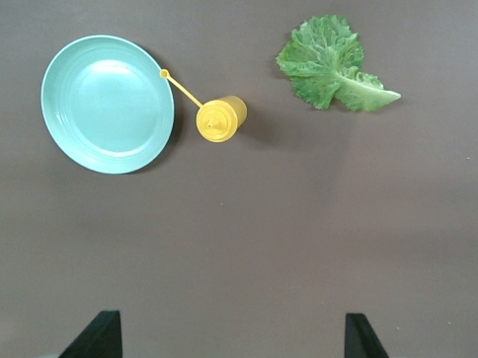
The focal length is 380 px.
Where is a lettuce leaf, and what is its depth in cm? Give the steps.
Pixel: (322, 57)
Edges: (300, 27), (359, 110)
Size in pixels = √((359 - 300)² + (110 - 27)²) = 102 px
Physical size ≈ 14.2 cm
Depth = focal length × physical size / size in pixels = 380 × 14.2 / 102 = 52.9 cm
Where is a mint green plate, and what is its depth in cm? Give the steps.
Pixel: (107, 103)
Edges: (107, 35), (107, 173)
Size in pixels = 173 - 35 = 138 px
Physical size ≈ 19.9 cm
Depth = focal length × physical size / size in pixels = 380 × 19.9 / 138 = 54.8 cm
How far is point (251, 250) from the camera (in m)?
0.62
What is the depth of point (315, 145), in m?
0.58
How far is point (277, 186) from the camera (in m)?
0.59
